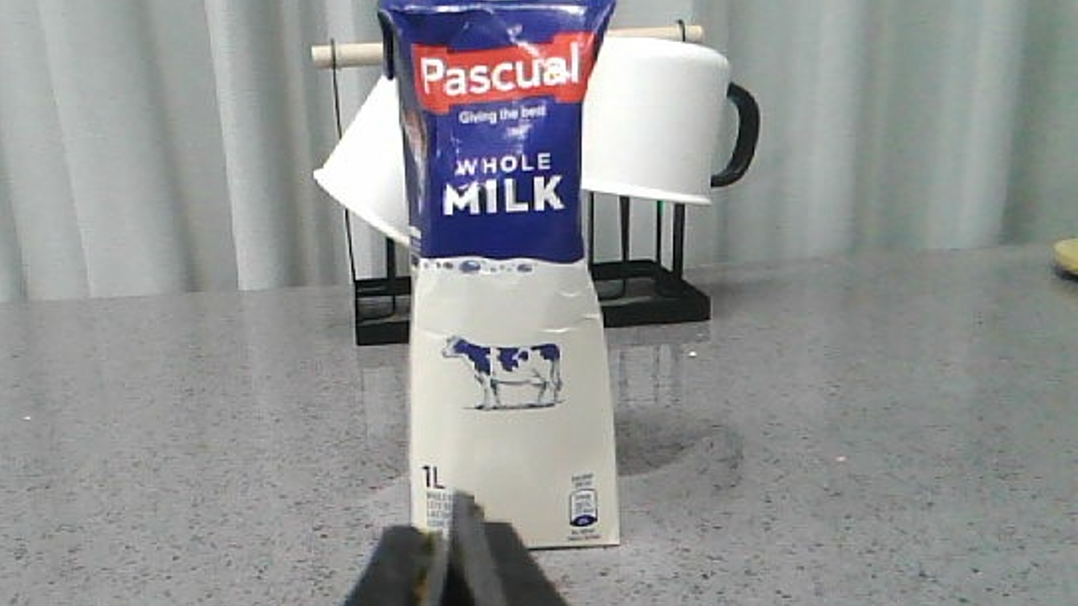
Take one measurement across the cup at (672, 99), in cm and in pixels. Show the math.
Physical size ≈ 8.6 cm
Opposite edges: (662, 198), (679, 42)
Size in the image = sqrt((679 - 662)^2 + (198 - 42)^2) = 157 px
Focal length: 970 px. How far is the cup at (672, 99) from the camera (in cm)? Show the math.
Distance = focal length * physical size / size in the image = 970 * 8.6 / 157 = 53.1 cm
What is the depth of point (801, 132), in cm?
77.1
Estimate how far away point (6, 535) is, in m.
0.386
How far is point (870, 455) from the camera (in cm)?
41.3
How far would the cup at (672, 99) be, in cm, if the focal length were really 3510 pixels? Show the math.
Distance = focal length * physical size / size in the image = 3510 * 8.6 / 157 = 192.3 cm
